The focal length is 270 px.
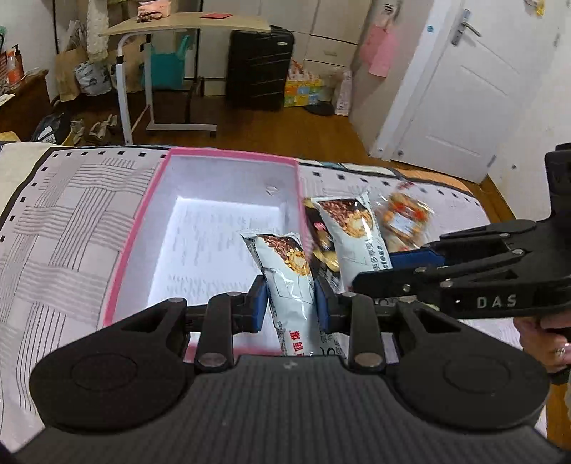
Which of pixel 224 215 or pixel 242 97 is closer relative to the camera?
pixel 224 215

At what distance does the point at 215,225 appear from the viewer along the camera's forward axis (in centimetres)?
42.4

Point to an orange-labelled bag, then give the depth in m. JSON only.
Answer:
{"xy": [403, 221], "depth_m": 0.436}

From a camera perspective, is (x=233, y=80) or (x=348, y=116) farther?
(x=348, y=116)

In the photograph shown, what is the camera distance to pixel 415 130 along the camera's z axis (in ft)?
4.29

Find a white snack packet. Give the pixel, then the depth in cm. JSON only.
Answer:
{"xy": [289, 275], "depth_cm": 14.5}

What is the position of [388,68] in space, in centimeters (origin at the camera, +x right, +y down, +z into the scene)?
(52.9, -81.3, 118.6)

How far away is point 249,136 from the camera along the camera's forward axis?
1.35 metres

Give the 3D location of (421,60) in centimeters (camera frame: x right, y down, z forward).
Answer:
(63.6, -76.9, 99.3)

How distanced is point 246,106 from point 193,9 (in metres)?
0.74

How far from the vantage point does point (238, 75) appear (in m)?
1.32

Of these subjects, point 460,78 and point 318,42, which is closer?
point 460,78

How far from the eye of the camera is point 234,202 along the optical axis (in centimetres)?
46.1

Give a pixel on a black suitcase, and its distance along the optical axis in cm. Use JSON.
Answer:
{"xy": [260, 68], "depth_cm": 131.2}

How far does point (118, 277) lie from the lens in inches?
9.20

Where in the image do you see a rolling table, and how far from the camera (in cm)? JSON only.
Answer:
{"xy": [178, 22], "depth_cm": 64.3}

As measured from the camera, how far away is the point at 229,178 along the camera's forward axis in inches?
16.84

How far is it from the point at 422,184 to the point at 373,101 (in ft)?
3.24

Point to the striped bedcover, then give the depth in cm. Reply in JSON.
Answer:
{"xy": [64, 228], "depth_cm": 34.2}

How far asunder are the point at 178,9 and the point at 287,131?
1058 millimetres

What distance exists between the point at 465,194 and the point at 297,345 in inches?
28.17

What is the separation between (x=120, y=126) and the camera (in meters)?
1.15

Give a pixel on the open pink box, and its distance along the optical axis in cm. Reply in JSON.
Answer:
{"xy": [142, 218], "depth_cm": 29.4}
